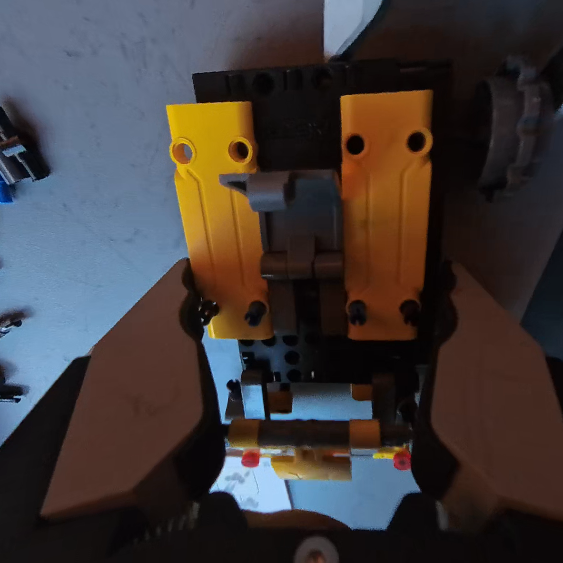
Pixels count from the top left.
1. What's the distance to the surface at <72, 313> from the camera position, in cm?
17.2
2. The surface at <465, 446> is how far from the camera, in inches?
2.5
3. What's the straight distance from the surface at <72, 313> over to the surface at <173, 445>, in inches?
4.9
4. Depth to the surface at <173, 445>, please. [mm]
69
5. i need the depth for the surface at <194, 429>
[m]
0.072
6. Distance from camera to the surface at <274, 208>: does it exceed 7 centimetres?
yes
